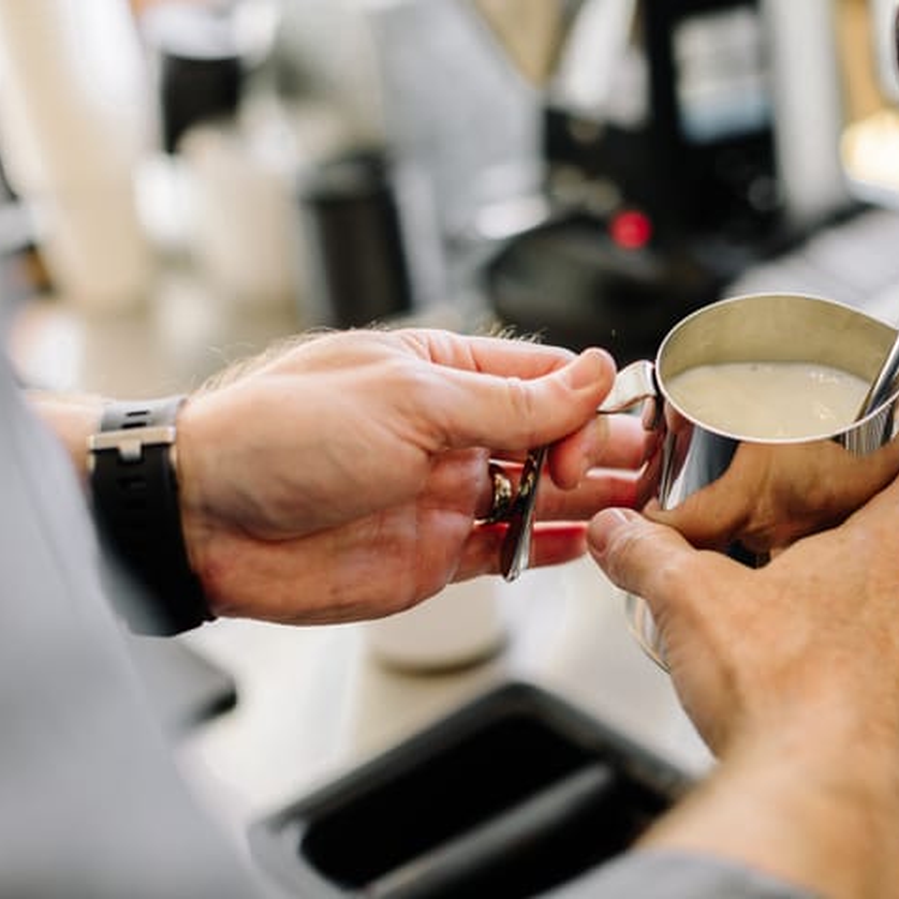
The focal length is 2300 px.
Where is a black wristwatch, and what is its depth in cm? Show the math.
Pixel: (147, 510)
Endpoints: (122, 403), (173, 632)
Apparent span = sqrt((173 - 122)^2 + (632 - 403)^2) = 235 px
True span ≈ 8.0 cm
Distance = focal length * true span / apparent span = 2300 * 8.0 / 235 = 78.3 cm
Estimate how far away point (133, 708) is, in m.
0.537
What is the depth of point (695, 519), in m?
0.703
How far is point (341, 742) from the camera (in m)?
0.967
